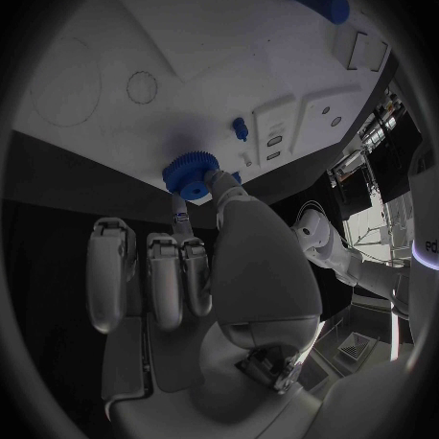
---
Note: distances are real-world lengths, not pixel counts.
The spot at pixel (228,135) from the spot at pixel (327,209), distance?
1.566 m
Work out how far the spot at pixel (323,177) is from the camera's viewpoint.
1.175 m
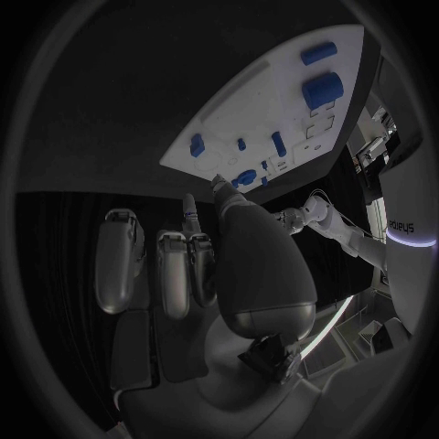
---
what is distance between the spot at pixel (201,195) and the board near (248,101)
0.321 m
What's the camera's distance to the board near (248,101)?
0.129 m
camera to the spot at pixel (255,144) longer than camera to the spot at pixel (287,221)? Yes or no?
No
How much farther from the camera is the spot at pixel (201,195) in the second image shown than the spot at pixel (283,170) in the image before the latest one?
0.141 m
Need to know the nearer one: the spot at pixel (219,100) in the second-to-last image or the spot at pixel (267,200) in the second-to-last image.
The spot at pixel (219,100) in the second-to-last image
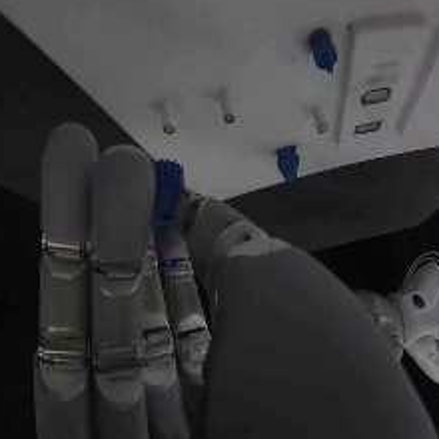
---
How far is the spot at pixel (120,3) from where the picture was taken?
0.113 m
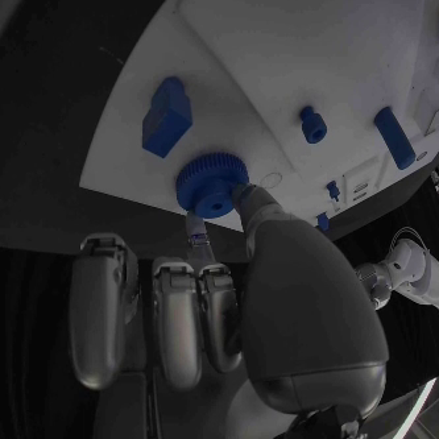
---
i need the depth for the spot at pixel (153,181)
0.131 m
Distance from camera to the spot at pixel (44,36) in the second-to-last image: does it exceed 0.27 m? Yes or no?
No
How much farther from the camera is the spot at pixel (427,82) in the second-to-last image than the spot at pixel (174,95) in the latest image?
0.095 m
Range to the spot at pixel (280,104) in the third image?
0.196 m
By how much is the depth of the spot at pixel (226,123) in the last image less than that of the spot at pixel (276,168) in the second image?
0.241 m
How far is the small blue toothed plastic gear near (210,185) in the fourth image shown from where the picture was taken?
0.124 m
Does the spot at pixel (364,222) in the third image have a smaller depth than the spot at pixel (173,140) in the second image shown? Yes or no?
No
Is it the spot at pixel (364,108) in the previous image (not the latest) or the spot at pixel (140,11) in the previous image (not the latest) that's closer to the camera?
The spot at pixel (140,11) in the previous image (not the latest)
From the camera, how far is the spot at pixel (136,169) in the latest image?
0.116 m
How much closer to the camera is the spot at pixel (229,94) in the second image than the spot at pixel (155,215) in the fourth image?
0.060 m
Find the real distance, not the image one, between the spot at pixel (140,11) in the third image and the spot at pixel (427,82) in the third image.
0.199 m
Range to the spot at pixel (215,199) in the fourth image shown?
0.128 m
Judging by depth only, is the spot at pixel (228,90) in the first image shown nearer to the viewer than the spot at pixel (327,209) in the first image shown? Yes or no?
Yes
